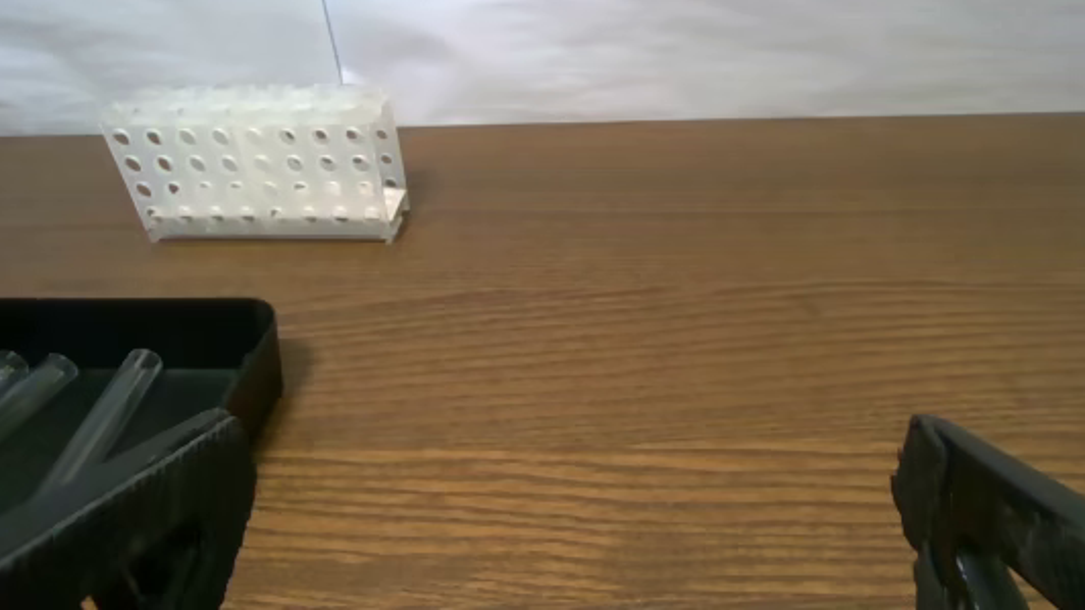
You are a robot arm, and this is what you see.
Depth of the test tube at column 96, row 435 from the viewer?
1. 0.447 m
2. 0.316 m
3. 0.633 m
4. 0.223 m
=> 2.
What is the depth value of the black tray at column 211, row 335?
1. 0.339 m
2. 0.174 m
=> 1.
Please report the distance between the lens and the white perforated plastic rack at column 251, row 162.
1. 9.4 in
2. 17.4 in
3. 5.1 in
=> 2.
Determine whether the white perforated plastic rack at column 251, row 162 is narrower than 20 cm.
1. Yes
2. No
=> 1.
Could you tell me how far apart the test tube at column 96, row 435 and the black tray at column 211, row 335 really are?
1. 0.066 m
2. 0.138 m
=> 1.
